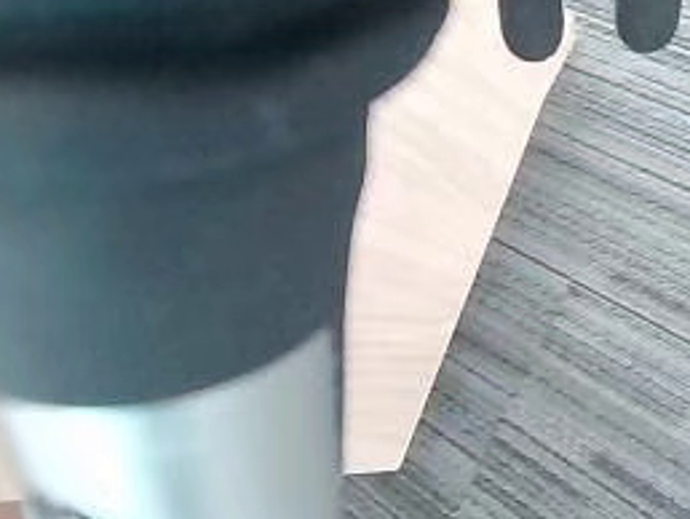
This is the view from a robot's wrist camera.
Camera-to-point at [354, 102] range?
a) 4 cm
b) 7 cm
c) 11 cm
d) 19 cm
b
Which of these two is further from the camera: the point at [565, 405], the point at [172, 506]?
a) the point at [172, 506]
b) the point at [565, 405]
b
Find the distance between the point at [354, 102] and the point at [335, 322].
a) 2 cm
b) 1 cm
a
What distance is there between the point at [565, 405] and the point at [177, 9]?
a) 100 cm
b) 65 cm
b
How far off is the point at [442, 236] from whoever took this picture?
a) 33 cm
b) 137 cm
c) 67 cm
d) 281 cm
c
